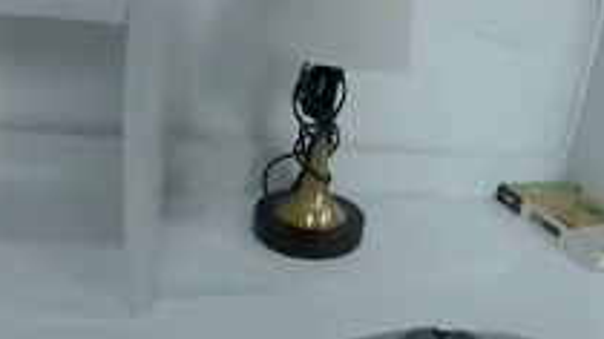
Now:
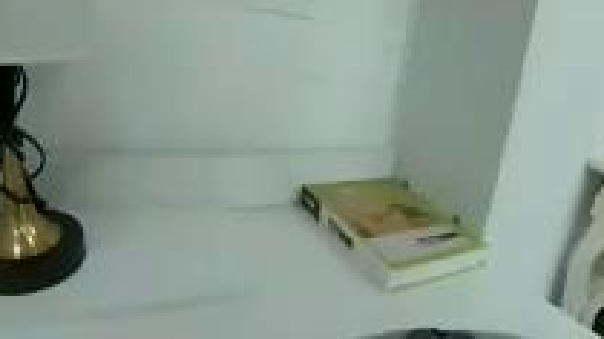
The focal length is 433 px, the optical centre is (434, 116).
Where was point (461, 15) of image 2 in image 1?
out of view
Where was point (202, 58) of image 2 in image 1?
[436, 72]
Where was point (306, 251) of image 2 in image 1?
[518, 237]
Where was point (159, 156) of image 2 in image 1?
[395, 151]
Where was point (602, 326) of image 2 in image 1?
out of view
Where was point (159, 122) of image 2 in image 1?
[397, 122]
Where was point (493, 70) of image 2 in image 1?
out of view
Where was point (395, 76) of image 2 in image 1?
[573, 95]
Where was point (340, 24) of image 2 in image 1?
[539, 49]
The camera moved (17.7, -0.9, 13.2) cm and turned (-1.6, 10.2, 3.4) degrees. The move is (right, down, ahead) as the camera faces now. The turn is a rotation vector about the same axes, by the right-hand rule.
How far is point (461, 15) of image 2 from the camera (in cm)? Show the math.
Same point in image 1: out of view, so can't triangulate
Depth by eye: about 59.8 cm
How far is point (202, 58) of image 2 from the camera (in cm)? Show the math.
Same point in image 1: (436, 72)
Lens distortion: too large to triangulate
Depth by eye: about 51.2 cm
